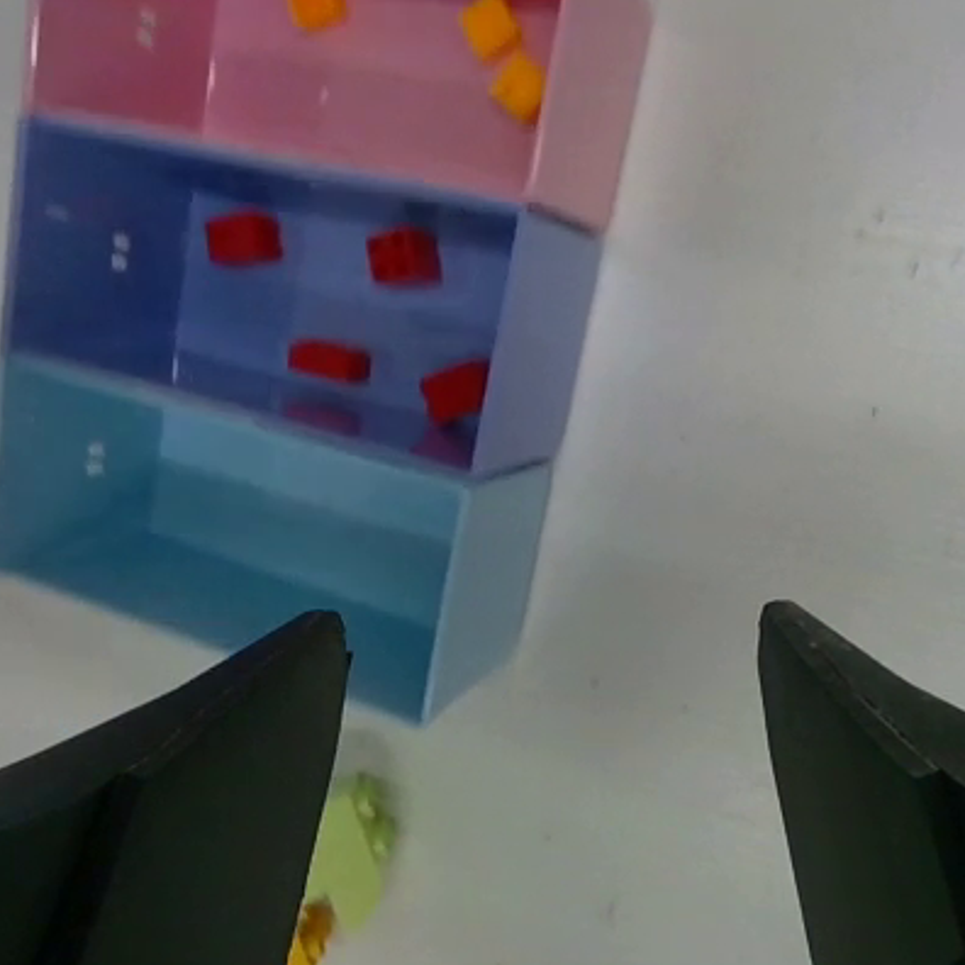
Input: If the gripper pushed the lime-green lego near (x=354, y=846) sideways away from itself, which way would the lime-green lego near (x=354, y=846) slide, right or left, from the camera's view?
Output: left
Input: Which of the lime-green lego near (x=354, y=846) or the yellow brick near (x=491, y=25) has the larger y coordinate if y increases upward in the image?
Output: the yellow brick
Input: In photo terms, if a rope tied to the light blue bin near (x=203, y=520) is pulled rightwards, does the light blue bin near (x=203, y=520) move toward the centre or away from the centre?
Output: toward the centre
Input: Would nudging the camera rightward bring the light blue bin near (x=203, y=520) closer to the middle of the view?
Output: no
